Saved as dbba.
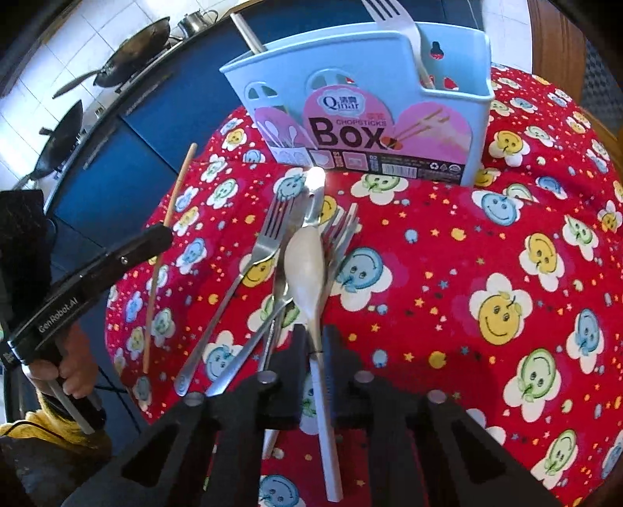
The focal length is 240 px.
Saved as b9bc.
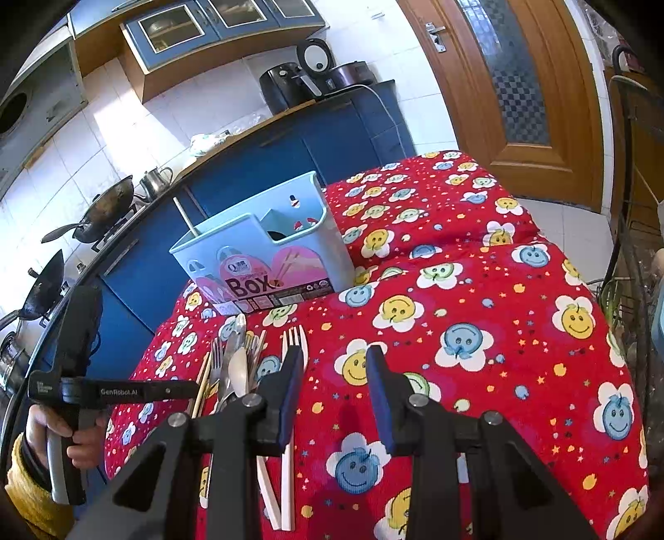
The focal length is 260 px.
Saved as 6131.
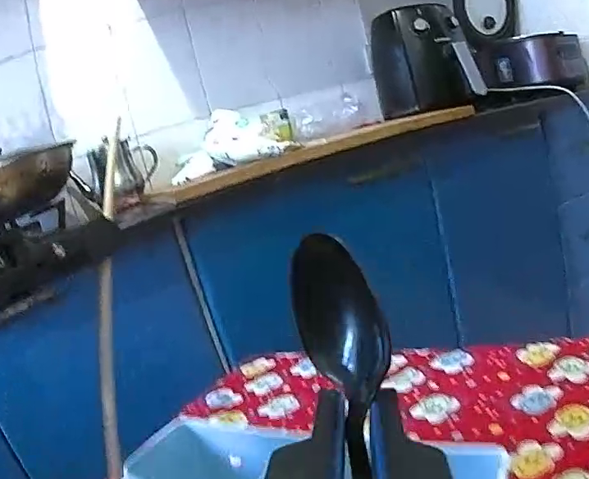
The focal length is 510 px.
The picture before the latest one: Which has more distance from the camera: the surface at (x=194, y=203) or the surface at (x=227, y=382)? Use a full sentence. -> Of the surface at (x=227, y=382) and the surface at (x=194, y=203), the more remote from the camera is the surface at (x=194, y=203).
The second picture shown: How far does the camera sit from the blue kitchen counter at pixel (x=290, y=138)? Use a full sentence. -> The distance between the lens and the blue kitchen counter at pixel (x=290, y=138) is 822 millimetres.
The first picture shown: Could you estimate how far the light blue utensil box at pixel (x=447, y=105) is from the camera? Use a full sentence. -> The light blue utensil box at pixel (x=447, y=105) lies at roughly 93 millimetres from the camera.
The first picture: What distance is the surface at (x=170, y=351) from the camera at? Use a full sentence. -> From the look of it, the surface at (x=170, y=351) is 172 millimetres from the camera.
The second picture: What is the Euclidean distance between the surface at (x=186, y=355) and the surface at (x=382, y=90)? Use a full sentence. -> The estimated distance from the surface at (x=382, y=90) to the surface at (x=186, y=355) is 1466 millimetres.
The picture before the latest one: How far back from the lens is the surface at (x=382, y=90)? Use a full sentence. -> In camera coordinates, the surface at (x=382, y=90) has a depth of 1053 millimetres.
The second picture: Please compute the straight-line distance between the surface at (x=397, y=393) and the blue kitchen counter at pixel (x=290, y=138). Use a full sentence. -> In the real scene, the surface at (x=397, y=393) and the blue kitchen counter at pixel (x=290, y=138) are separated by 966 millimetres, point to point.
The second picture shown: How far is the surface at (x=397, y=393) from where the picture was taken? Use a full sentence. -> From where the picture was taken, the surface at (x=397, y=393) is about 87 millimetres away.
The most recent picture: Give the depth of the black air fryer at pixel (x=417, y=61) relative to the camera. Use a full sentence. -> The black air fryer at pixel (x=417, y=61) sits 1119 millimetres from the camera.
